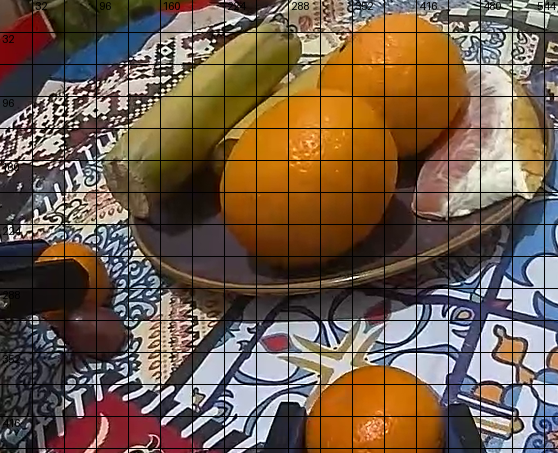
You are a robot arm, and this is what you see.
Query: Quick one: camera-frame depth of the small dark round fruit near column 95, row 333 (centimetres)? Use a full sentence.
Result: The photo places the small dark round fruit near column 95, row 333 at a depth of 17.4 cm.
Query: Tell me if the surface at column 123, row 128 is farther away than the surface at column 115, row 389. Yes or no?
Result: yes
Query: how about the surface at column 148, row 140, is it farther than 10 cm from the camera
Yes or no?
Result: yes
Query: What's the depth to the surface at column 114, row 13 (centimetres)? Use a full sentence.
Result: The distance between the lens and the surface at column 114, row 13 is 141.0 cm.
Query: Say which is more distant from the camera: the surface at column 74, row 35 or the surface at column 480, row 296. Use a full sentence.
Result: Of the surface at column 74, row 35 and the surface at column 480, row 296, the one with the larger depth is the surface at column 74, row 35.
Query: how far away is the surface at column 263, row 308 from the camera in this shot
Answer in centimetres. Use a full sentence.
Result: The range from the camera to the surface at column 263, row 308 is 16.8 cm.
